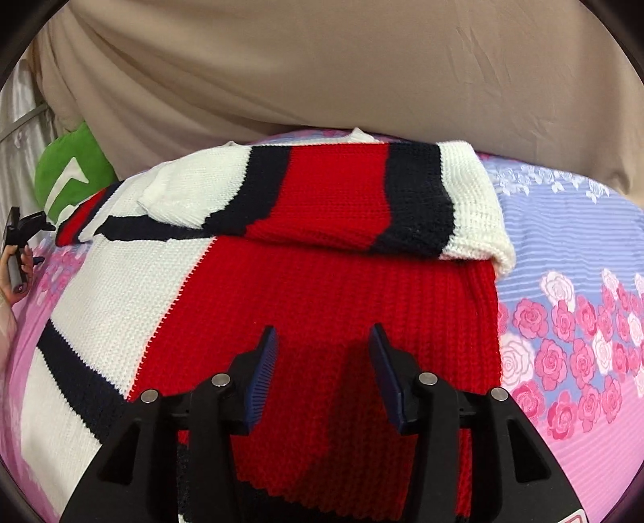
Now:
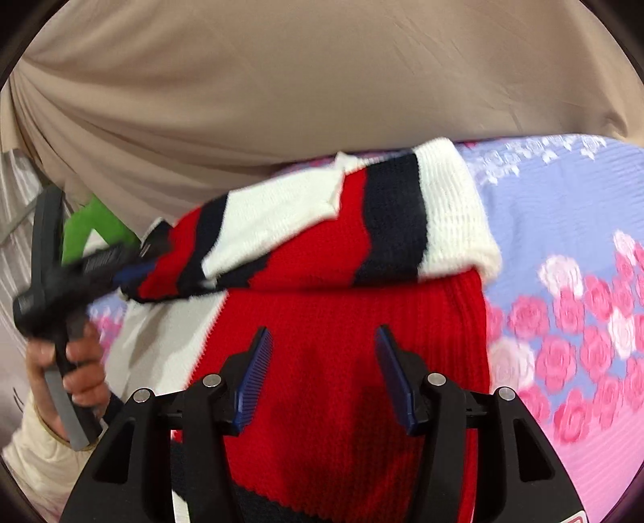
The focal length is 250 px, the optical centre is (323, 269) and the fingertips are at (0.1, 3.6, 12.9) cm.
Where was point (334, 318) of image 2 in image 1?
[345, 281]
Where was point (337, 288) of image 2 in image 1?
[350, 250]
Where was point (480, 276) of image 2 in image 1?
[494, 270]
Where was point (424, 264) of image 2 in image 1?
[448, 245]
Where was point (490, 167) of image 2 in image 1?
[503, 181]
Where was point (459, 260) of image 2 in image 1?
[482, 250]
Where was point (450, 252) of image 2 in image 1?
[475, 241]
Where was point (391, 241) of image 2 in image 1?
[414, 218]
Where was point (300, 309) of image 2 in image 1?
[303, 267]
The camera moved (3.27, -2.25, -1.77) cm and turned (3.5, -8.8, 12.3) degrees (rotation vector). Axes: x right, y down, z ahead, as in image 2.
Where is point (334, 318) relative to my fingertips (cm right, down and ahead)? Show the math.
Match in image 1: (345, 281)
Lens distortion: small
Without the rotation = (345, 281) rotated by (-3.5, 8.8, -12.3) degrees = (388, 287)
Parallax in x = 388 − 334 = 54 px
Pixels from centre = 388 − 323 = 65 px
Depth = (focal length × move right − pixels from centre × move ahead) / parallax = (250 × 3.27 − 65 × (-1.77)) / 54 = (817.5 − (-115.05)) / 54 = 932.55 / 54 = 17.3 cm
Right of the camera = (x − centre x) × depth / focal length = (334 − 323) × 17.3 / 250 = 0.8 cm
Down from the camera = (y − centre y) × depth / focal length = (318 − 269) × 17.3 / 250 = 3.4 cm
From the fingertips = (right, down, depth) − fingertips = (0.8, 3.4, 17.3) − (0.1, 3.6, 12.9) = (0.7, -0.2, 4.4) cm
Is that point where the fingertips would close? no
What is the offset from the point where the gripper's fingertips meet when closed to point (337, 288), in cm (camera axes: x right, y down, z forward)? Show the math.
Match in image 1: (350, 250)
Lens distortion: small
Without the rotation = (350, 250) rotated by (-3.5, 8.8, -12.3) degrees = (386, 255)
Parallax in x = 386 − 337 = 49 px
Pixels from centre = 386 − 323 = 63 px
Depth = (focal length × move right − pixels from centre × move ahead) / parallax = (250 × 3.27 − 63 × (-1.77)) / 49 = (817.5 − (-111.51)) / 49 = 929.01 / 49 = 19.0 cm
Right of the camera = (x − centre x) × depth / focal length = (337 − 323) × 19.0 / 250 = 1.1 cm
Down from the camera = (y − centre y) × depth / focal length = (288 − 269) × 19.0 / 250 = 1.4 cm
From the fingertips = (right, down, depth) − fingertips = (1.1, 1.4, 19.0) − (0.1, 3.6, 12.9) = (1.0, -2.2, 6.1) cm
Is that point where the fingertips would close? no
